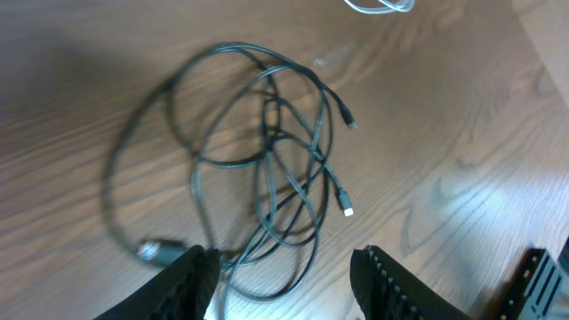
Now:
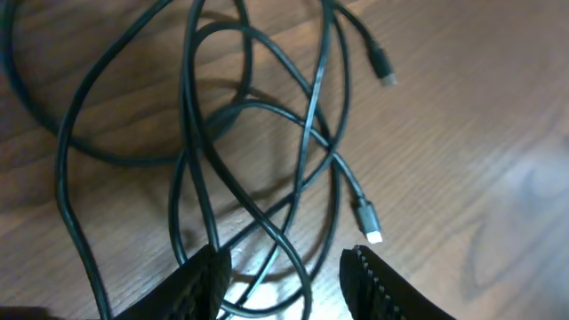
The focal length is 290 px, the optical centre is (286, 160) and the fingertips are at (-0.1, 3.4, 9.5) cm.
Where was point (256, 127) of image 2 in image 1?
[284, 150]
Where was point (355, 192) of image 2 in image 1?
[337, 186]
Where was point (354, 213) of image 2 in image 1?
[337, 199]
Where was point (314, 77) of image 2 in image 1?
[314, 124]
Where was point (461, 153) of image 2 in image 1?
[396, 167]
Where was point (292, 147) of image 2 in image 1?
[303, 161]
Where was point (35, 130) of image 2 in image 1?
[178, 149]
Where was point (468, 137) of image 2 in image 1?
[400, 158]
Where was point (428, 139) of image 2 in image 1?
[376, 159]
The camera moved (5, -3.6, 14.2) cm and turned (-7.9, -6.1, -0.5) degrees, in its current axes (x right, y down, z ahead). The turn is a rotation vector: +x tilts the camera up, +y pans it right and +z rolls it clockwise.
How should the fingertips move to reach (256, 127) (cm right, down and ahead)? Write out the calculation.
In image 1: (284, 150)
Lens distortion: small
With the camera's turn undone = (284, 150) rotated by (7.9, 6.1, 0.5) degrees = (315, 109)
Disparity in x = 315 - 256 = 59 px
Pixels from centre = 315 - 286 = 29 px
Depth = (focal length * move right - pixels from centre * move ahead) / disparity = (290 * 5 - 29 * 14.2) / 59 = (1450 - 411.8) / 59 = 1038.2 / 59 = 17.6 cm
Right of the camera = (x - centre x) * depth / focal length = (256 - 286) * 17.6 / 290 = -1.8 cm
Down from the camera = (y - centre y) * depth / focal length = (127 - 160) * 17.6 / 290 = -2.0 cm
From the fingertips = (right, down, depth) - fingertips = (-1.8, -2.0, 17.6) - (-0.1, 3.4, 9.5) = (-1.7, -5.4, 8.1) cm
Would closing now pinch that exact spot? no
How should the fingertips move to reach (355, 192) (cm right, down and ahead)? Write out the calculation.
In image 1: (337, 186)
Lens distortion: small
With the camera's turn undone = (337, 186) rotated by (7.9, 6.1, 0.5) degrees = (369, 147)
Disparity in y = 147 - 192 = -45 px
Pixels from centre = 147 - 160 = -13 px
Depth = (focal length * move down - pixels from centre * move ahead) / disparity = (290 * (-3.6) - (-13) * 14.2) / (-45) = (-1044 - (-184.6)) / (-45) = -859.4 / (-45) = 19.1 cm
Right of the camera = (x - centre x) * depth / focal length = (355 - 286) * 19.1 / 290 = 4.5 cm
Down from the camera = (y - centre y) * depth / focal length = (192 - 160) * 19.1 / 290 = 2.1 cm
From the fingertips = (right, down, depth) - fingertips = (4.5, 2.1, 19.1) - (-0.1, 3.4, 9.5) = (4.6, -1.3, 9.6) cm
Would closing now pinch that exact spot? no
